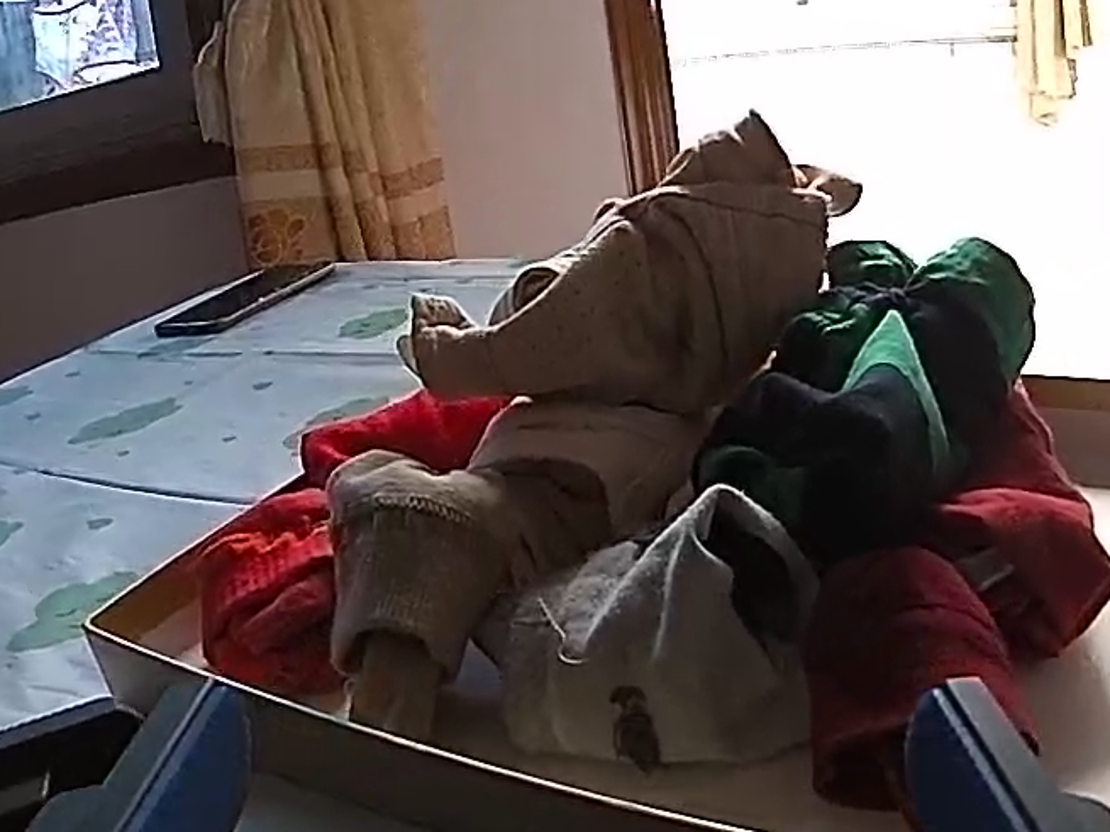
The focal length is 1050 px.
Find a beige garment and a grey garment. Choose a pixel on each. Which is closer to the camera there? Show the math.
Beige garment: at (688, 282), depth ~ 33.6 cm
Grey garment: at (631, 656), depth ~ 24.3 cm
Compare the depths: 24.3 < 33.6
Closer to the camera: grey garment
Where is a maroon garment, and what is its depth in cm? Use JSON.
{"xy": [265, 580], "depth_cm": 32.7}
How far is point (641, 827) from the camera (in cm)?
20.6
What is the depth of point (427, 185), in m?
1.323
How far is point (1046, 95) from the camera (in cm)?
247.6
